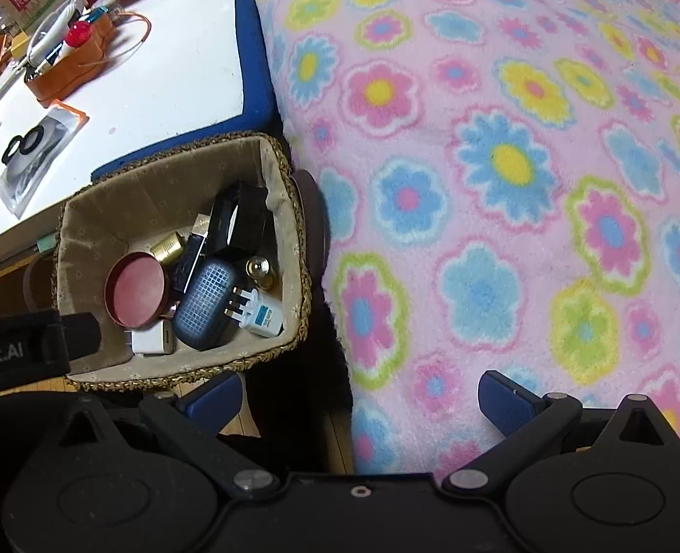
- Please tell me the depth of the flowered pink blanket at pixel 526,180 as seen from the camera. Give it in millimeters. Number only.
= 193
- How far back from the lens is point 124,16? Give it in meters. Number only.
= 0.438
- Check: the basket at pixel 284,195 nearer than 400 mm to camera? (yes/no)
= yes
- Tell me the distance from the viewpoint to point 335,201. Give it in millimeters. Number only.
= 243
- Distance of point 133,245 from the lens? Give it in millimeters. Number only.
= 353
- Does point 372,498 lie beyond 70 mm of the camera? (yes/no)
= no
